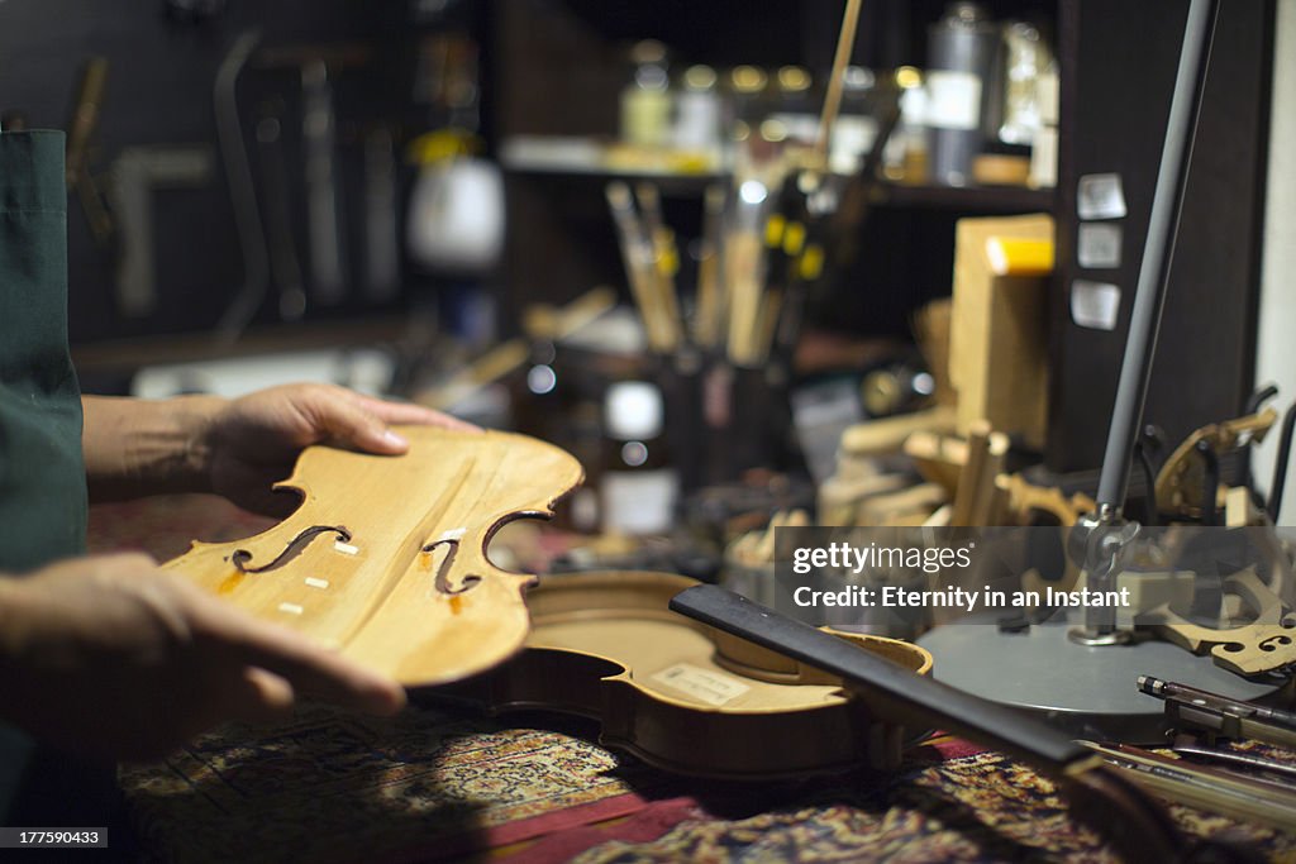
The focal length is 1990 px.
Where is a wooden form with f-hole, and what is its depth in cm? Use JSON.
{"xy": [398, 550], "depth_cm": 110.2}
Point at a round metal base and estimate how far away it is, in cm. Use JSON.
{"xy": [1076, 677], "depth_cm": 121.5}
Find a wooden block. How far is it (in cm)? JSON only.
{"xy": [1000, 332], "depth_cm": 143.7}
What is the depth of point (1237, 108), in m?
1.364
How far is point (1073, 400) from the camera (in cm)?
140.0
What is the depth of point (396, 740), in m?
1.223
